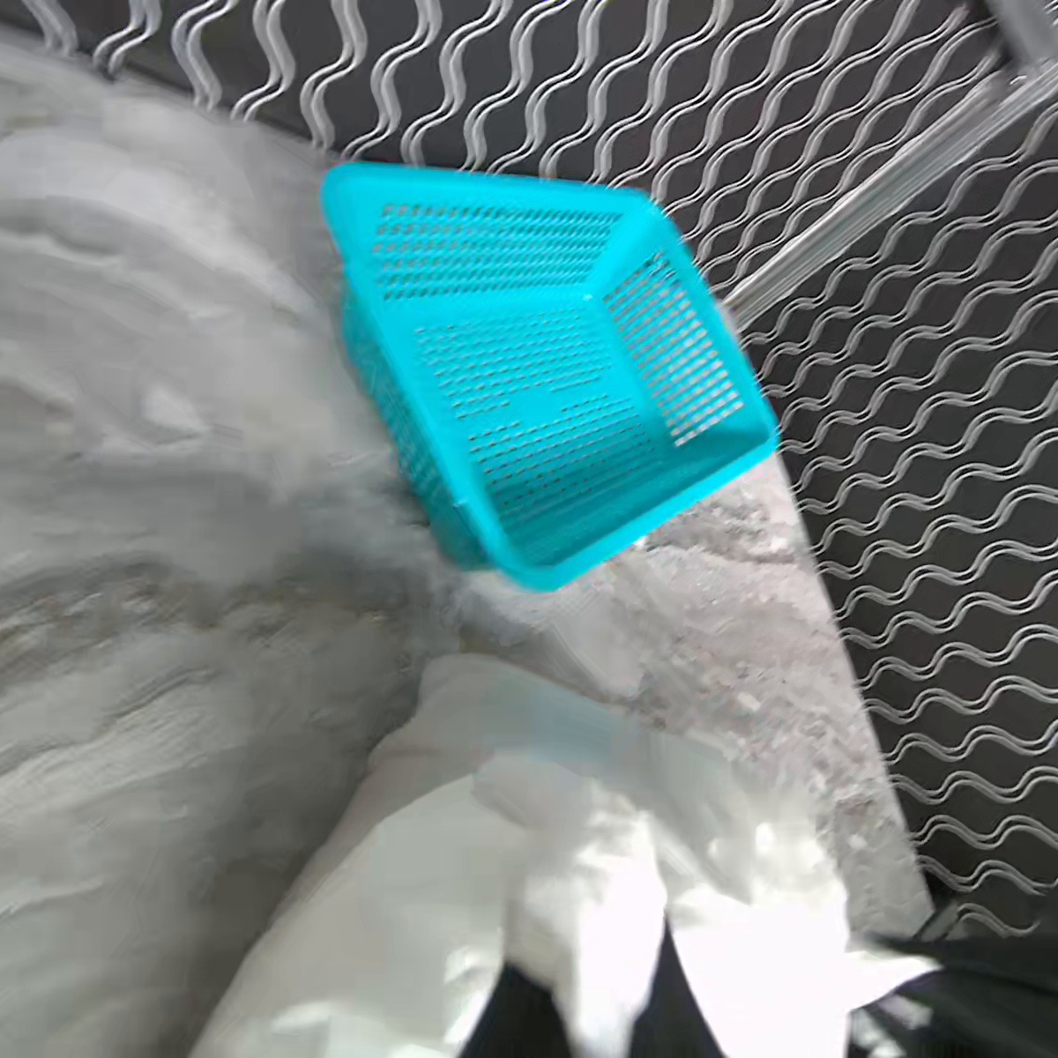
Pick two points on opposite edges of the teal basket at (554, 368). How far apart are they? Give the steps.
Physical span ≈ 26.6 cm
Edge pixels: (457, 172), (636, 540)
Span in the image = sqrt((636 - 457)^2 + (540 - 172)^2) = 409 px
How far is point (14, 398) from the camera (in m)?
0.291
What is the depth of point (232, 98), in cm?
42.5
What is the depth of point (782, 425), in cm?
81.9
